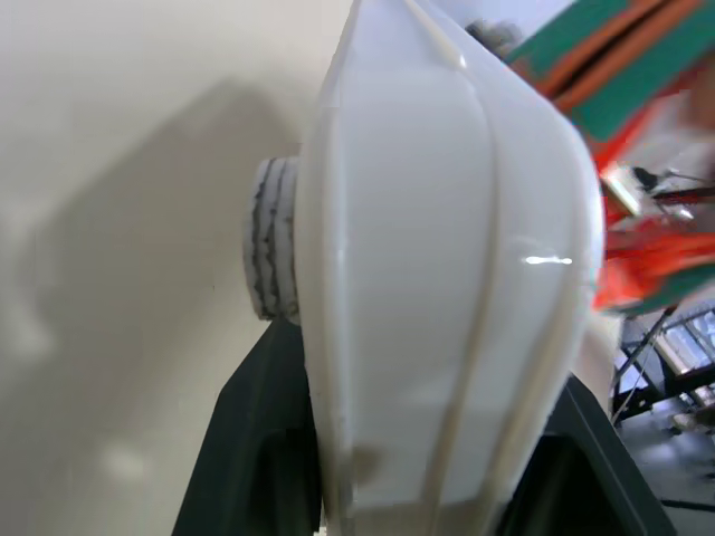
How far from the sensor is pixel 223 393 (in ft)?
0.219

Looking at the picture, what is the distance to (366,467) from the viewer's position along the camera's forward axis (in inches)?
2.30

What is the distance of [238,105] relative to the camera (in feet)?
0.755

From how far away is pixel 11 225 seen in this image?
13.5cm

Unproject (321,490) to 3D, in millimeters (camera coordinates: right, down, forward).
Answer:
(-5, 33, 66)

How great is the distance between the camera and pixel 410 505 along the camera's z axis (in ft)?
0.204

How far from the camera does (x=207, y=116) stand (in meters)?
0.213

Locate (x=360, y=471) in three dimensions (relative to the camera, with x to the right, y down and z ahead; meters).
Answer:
(0.000, 0.027, 0.059)

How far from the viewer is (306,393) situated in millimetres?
61

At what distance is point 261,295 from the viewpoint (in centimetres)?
6.1

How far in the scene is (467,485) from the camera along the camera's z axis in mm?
59

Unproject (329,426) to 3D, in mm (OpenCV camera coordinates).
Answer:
(-4, 21, 58)
